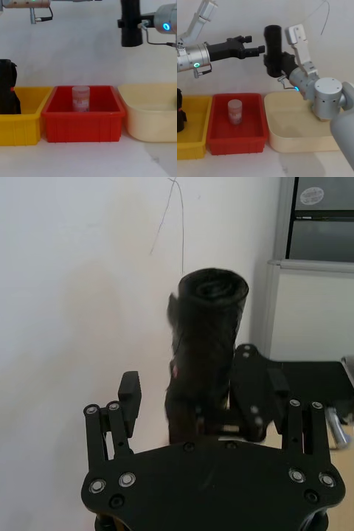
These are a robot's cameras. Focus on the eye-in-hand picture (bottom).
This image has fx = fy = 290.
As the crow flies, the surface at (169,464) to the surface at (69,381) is 16.3 cm.
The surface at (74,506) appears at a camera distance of 28.6 cm.
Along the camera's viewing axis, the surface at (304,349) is 93.4 cm out.
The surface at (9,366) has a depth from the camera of 20.3 cm.
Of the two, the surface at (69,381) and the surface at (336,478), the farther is the surface at (69,381).
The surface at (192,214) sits 40.4 cm from the camera.
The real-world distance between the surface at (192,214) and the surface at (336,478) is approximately 38.4 cm.
